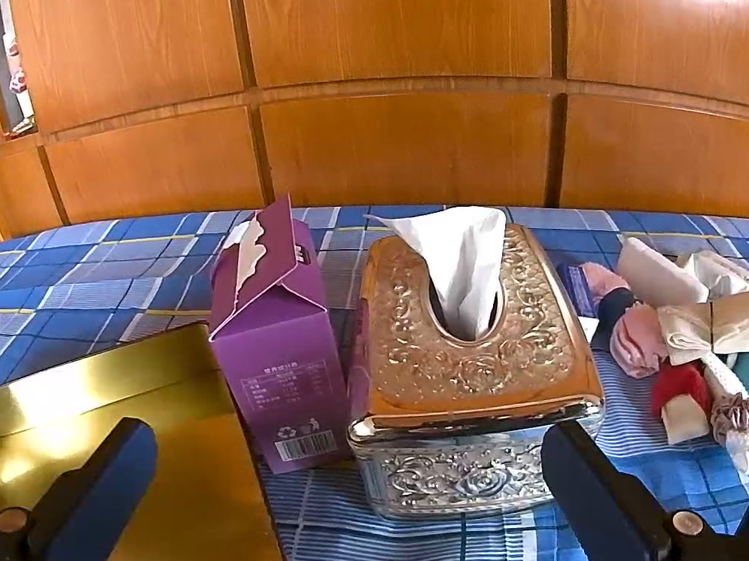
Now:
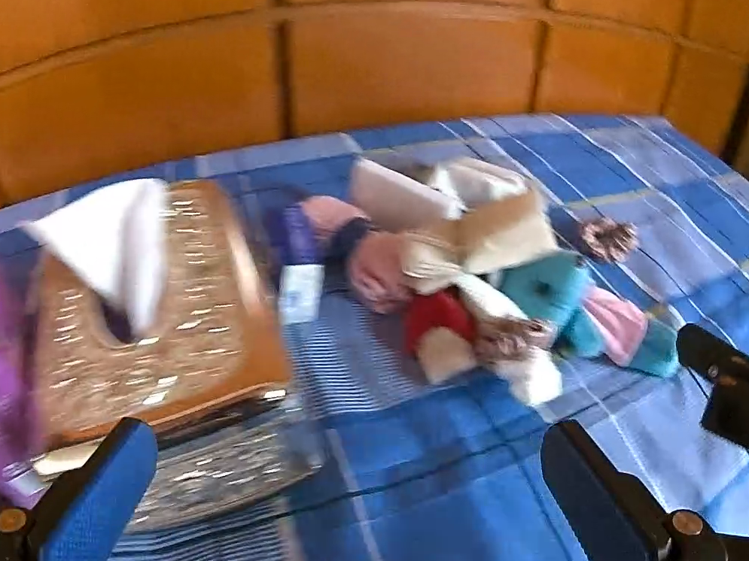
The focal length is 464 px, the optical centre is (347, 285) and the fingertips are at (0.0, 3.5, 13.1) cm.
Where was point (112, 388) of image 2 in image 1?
[453, 373]
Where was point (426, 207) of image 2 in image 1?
[683, 289]
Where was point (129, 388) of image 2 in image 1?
[470, 376]
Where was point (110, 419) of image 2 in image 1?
[446, 398]
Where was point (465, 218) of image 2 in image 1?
[715, 304]
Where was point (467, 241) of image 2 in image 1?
[718, 323]
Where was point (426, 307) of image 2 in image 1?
[676, 375]
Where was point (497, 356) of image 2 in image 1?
[727, 427]
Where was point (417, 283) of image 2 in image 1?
[672, 353]
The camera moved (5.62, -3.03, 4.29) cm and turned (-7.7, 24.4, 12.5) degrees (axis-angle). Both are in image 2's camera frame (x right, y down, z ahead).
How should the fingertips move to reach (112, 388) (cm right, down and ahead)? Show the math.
In image 1: (453, 373)
Lens distortion: too large to triangulate
Depth ≈ 16.5 cm
Right of the camera ≈ -9.4 cm
Down from the camera ≈ 4.1 cm
Offset = (right, down, depth) - fingertips = (-9.4, 4.1, 16.5) - (0.0, 3.5, 13.1) = (-9.4, 0.6, 3.4) cm
If I closed now, would that point be between the fingertips? no
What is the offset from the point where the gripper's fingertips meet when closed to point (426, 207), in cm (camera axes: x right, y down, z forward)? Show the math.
In image 1: (683, 289)
Lens distortion: too large to triangulate
Depth ≈ 35.9 cm
Right of the camera = (x - centre x) * depth / focal length = (426 - 347) * 35.9 / 464 = 6.1 cm
Down from the camera = (y - centre y) * depth / focal length = (207 - 285) * 35.9 / 464 = -6.0 cm
Offset = (right, down, depth) - fingertips = (6.1, -6.0, 35.9) - (0.0, 3.5, 13.1) = (6.1, -9.5, 22.8) cm
If I closed now, would that point be between the fingertips? no
